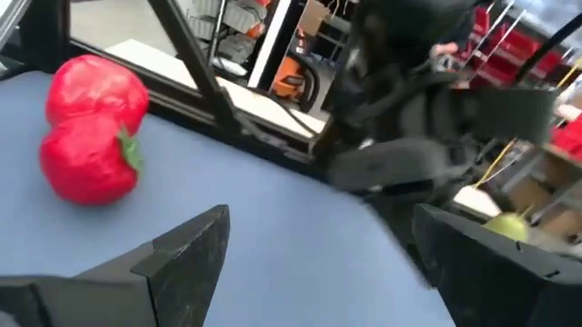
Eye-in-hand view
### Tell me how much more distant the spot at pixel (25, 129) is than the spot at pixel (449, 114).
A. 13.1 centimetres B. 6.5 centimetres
B. 6.5 centimetres

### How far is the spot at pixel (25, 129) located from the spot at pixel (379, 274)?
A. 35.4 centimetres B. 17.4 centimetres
A. 35.4 centimetres

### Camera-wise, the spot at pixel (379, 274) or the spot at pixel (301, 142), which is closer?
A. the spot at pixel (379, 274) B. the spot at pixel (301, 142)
A. the spot at pixel (379, 274)

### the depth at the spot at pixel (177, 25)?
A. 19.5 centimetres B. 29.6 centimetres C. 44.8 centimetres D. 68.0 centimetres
B. 29.6 centimetres

